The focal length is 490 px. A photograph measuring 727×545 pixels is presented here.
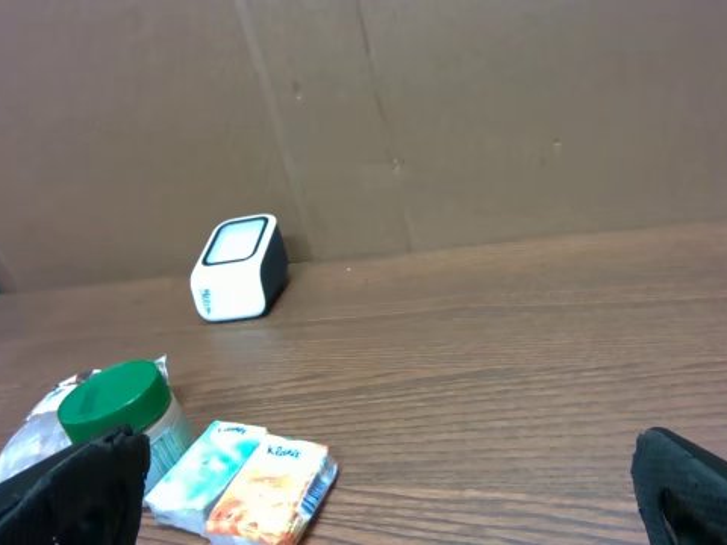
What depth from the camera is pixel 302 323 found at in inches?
21.56

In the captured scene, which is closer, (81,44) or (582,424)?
(582,424)

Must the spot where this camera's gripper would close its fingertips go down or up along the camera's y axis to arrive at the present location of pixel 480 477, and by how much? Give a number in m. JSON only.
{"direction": "down", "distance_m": 0.095}

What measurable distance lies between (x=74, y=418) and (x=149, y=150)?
1.586 ft

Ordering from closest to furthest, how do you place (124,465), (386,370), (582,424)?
(124,465) → (582,424) → (386,370)

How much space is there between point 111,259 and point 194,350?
377 mm

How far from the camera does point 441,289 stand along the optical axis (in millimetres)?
538

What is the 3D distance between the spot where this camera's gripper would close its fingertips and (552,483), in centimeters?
23.9

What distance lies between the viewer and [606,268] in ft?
1.615

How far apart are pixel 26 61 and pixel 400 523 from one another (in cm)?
77.5

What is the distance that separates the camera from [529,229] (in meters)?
0.599

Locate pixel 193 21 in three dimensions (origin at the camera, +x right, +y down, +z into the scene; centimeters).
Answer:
(-20.5, -30.3, 60.5)

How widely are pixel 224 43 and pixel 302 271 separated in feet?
0.986

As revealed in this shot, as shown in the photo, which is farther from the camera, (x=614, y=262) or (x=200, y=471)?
(x=614, y=262)

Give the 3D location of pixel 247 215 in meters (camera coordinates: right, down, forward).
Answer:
(-0.163, -0.081, 0.713)

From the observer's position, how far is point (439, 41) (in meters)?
0.532

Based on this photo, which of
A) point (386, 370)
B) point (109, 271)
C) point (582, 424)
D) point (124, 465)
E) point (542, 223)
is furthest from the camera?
point (109, 271)

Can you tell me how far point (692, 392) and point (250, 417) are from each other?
0.339m

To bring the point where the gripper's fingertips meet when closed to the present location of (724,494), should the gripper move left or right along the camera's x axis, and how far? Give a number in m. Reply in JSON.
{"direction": "right", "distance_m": 0.045}

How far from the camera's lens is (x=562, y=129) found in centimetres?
53.5

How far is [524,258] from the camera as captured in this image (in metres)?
0.558

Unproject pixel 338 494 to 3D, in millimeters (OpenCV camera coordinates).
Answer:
(-16, 146, 325)

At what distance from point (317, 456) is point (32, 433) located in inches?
10.83

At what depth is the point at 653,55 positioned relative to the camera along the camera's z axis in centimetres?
47.6

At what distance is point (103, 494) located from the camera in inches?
3.34

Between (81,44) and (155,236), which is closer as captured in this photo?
(81,44)

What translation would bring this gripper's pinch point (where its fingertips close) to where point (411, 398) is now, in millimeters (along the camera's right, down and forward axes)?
(32, 66, 295)
